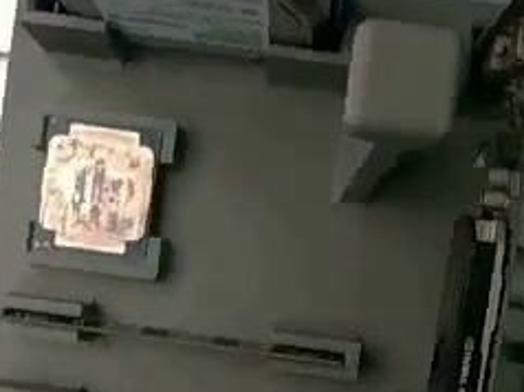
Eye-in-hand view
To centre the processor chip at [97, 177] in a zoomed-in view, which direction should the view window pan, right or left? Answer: left
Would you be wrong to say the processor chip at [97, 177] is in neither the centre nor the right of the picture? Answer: no
